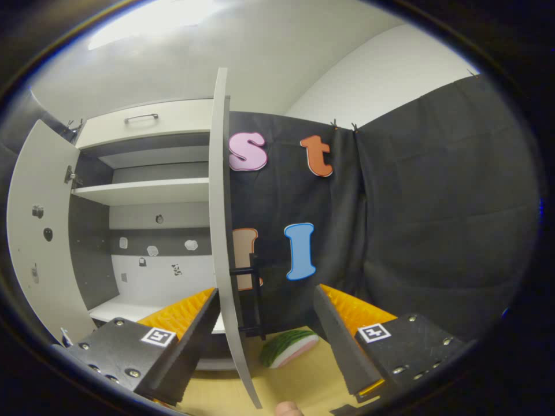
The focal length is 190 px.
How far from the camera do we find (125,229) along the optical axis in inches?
21.63

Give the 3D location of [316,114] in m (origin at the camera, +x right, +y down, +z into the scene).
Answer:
(0.385, -1.009, 1.524)

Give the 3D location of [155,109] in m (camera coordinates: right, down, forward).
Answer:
(-0.358, -0.344, 0.393)

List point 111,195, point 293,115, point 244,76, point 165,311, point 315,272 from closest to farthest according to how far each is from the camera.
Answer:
point 165,311 → point 111,195 → point 315,272 → point 244,76 → point 293,115

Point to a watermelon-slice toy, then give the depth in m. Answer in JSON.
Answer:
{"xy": [289, 349], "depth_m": 0.582}

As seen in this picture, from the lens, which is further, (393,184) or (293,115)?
(293,115)

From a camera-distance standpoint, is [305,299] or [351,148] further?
[351,148]

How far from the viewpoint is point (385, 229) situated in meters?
0.804

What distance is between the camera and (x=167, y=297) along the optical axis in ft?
1.902

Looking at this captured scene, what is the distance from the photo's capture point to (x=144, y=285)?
21.59 inches

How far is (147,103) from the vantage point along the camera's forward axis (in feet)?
1.268

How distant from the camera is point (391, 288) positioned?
2.340ft

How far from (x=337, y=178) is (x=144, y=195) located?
2.867 ft

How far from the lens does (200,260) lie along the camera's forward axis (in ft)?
2.170

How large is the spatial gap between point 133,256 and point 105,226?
0.595ft

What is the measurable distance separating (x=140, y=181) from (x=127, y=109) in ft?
1.098

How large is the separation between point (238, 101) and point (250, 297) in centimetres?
218.6

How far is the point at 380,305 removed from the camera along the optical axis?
0.736 meters
